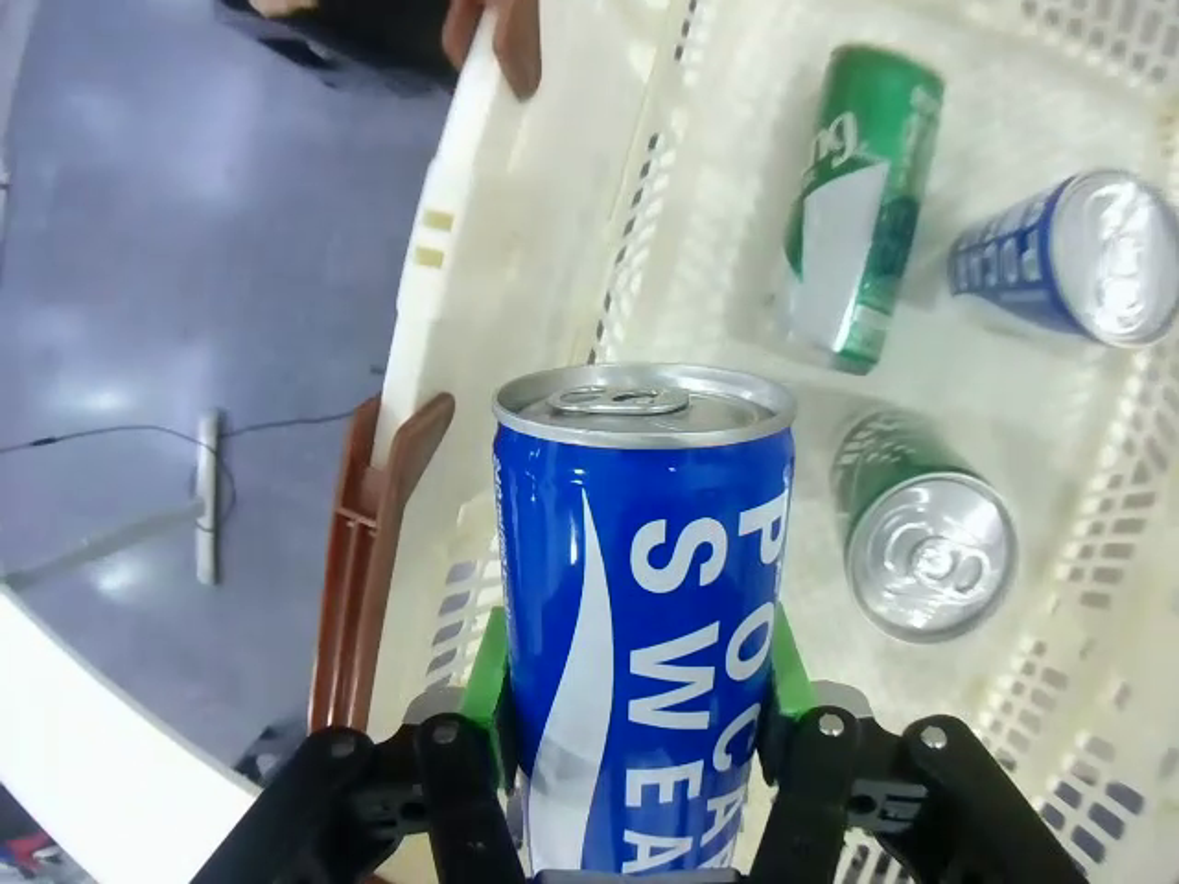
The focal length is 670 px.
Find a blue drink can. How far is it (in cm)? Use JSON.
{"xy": [645, 477], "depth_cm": 9.1}
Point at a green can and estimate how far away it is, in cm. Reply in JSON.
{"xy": [931, 551], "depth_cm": 16.6}
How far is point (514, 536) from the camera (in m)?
0.10
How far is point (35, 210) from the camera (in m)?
1.40
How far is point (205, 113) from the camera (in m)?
1.13
